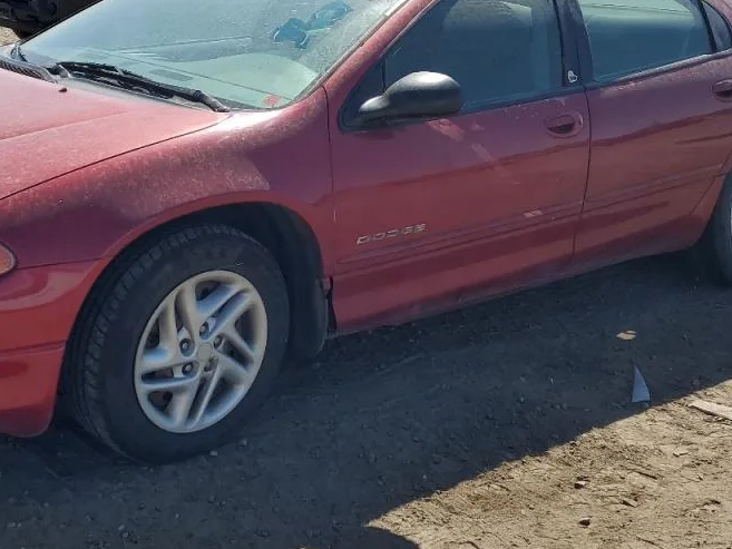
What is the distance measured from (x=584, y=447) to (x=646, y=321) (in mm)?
1243

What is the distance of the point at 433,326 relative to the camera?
447cm

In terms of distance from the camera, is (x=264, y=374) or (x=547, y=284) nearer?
(x=264, y=374)

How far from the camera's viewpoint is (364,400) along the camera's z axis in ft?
12.4

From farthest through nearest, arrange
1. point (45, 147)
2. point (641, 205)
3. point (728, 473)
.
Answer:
1. point (641, 205)
2. point (728, 473)
3. point (45, 147)

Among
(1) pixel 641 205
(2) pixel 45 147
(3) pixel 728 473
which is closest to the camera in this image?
(2) pixel 45 147

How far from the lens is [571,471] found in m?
3.48

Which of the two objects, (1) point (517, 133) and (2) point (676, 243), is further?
(2) point (676, 243)

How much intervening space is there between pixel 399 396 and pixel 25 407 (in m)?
1.38

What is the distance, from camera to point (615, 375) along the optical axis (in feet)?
13.8

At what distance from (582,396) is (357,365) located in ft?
2.60

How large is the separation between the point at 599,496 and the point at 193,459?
3.92 feet

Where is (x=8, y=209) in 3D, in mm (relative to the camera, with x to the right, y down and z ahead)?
(-927, -166, 2790)

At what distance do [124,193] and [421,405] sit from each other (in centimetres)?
135

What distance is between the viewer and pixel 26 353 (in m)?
2.84

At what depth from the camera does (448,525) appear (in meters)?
3.12

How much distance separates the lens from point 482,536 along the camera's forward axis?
308 centimetres

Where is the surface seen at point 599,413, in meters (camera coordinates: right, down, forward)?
(0.79, 0.47, 3.89)

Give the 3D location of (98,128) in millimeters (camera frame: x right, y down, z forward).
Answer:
(-775, -423, 3138)

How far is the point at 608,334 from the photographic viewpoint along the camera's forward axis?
4560 millimetres

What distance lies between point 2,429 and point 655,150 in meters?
2.75

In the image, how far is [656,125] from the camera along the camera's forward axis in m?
4.41

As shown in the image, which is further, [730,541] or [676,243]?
[676,243]
